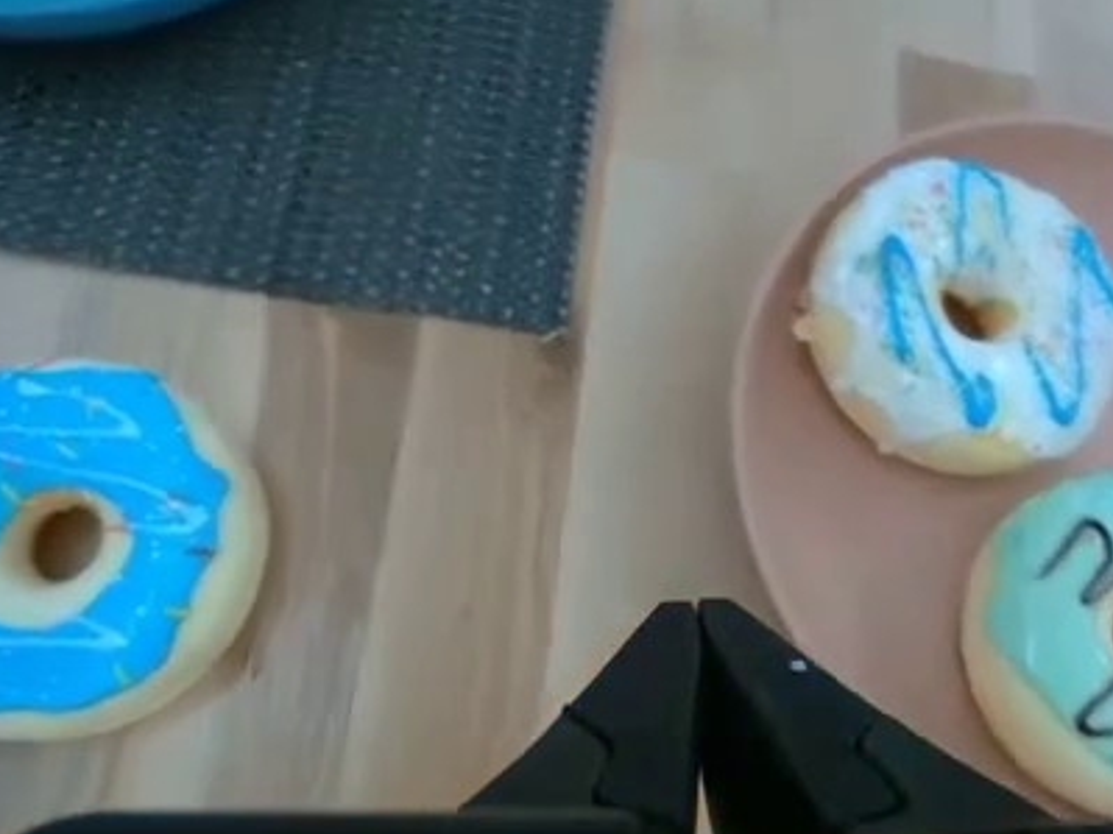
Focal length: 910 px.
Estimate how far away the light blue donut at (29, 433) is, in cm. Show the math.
Real size ≈ 7.3 cm
Edges: (30, 373), (41, 711)
Size in pixels = √((41 − 30)² + (711 − 373)²) = 338 px
Distance = focal length × real size / size in pixels = 910 × 7.3 / 338 = 19.7 cm
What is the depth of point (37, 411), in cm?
19.4
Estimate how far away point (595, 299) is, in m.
0.264
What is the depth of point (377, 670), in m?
0.219
